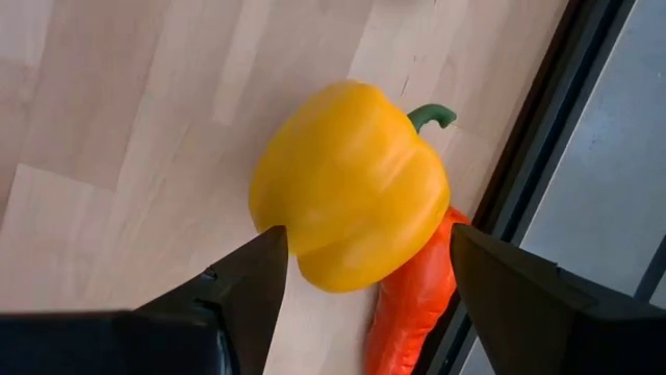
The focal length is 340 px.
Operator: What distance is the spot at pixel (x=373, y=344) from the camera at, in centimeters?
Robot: 18.7 centimeters
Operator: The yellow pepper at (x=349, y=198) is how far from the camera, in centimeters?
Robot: 11.8 centimeters
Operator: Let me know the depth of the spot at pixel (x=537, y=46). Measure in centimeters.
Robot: 18.2 centimeters
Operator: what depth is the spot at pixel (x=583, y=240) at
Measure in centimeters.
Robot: 20.5 centimeters
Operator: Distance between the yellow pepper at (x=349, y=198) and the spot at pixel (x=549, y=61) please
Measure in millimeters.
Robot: 150 millimeters
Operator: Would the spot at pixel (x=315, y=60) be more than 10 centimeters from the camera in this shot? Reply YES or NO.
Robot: YES
